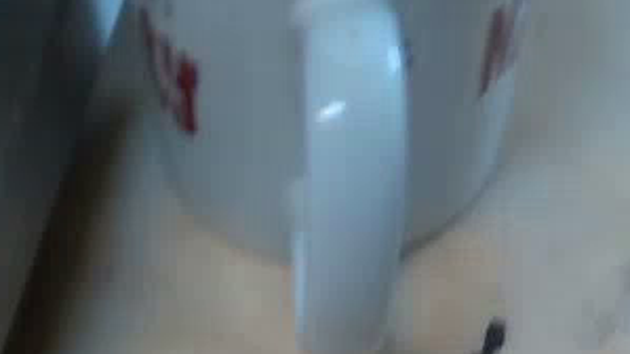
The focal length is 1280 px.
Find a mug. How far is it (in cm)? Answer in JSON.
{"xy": [344, 20], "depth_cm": 21.7}
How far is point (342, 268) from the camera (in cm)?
22.8
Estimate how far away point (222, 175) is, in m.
0.278
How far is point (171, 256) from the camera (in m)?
0.299
